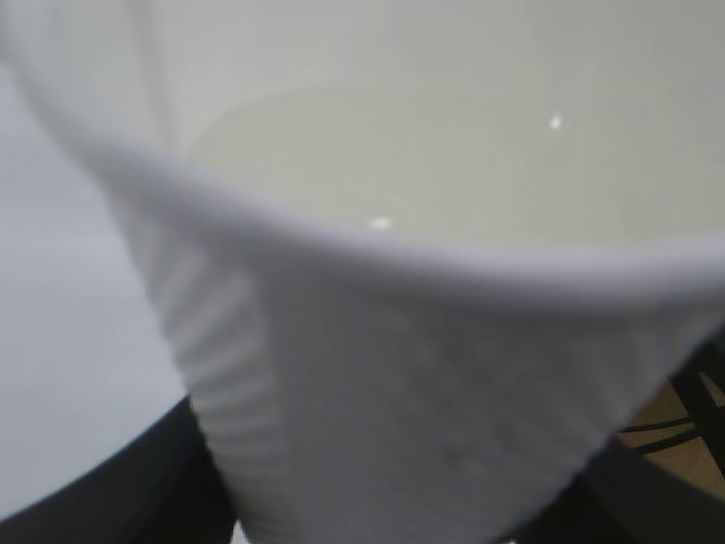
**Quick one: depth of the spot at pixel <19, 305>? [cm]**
Maybe 30.9 cm.

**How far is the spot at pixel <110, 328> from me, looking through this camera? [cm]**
30.1 cm from the camera.

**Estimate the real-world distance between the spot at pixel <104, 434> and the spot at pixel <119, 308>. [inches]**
Roughly 3.2 in in a straight line.

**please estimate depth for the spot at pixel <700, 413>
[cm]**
It's 28.7 cm away.

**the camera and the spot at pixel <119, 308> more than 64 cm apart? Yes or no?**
No

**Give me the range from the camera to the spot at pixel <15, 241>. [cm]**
Estimated at 34.8 cm.

